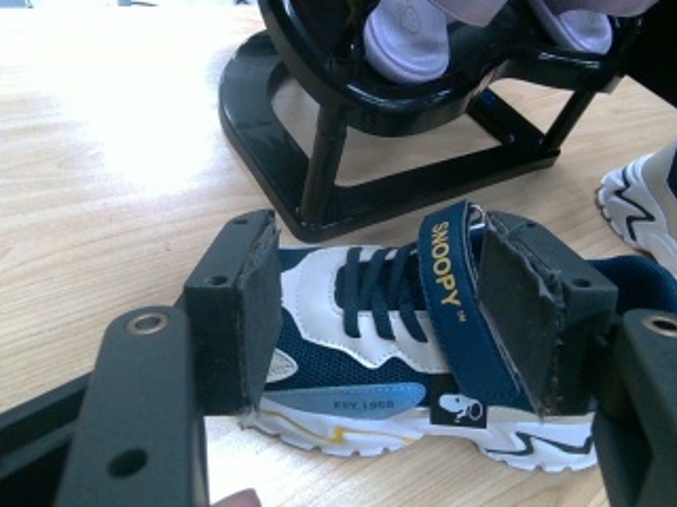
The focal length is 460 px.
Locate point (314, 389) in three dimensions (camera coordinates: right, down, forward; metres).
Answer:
(-0.010, 0.055, 0.184)

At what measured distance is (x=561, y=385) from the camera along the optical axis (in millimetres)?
80

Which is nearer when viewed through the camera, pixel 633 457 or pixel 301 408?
pixel 633 457

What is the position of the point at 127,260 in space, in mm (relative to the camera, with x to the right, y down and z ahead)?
(-114, 4, 251)

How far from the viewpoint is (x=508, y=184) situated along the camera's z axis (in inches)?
14.66

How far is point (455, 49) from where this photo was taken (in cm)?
25.1

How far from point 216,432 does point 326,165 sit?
14.3 centimetres

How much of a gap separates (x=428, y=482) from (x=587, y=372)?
154mm

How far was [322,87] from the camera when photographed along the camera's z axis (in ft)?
0.70

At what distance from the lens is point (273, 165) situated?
1.006 feet

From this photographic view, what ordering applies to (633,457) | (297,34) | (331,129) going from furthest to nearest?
(331,129) → (297,34) → (633,457)

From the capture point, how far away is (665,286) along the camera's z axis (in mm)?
160

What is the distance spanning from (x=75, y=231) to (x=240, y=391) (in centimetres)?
21.9

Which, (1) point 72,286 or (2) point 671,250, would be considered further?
(2) point 671,250

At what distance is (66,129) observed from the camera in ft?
1.00

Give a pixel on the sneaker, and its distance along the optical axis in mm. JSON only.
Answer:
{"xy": [369, 349], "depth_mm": 185}

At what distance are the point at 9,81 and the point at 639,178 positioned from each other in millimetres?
473

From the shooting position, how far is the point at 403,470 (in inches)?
8.27
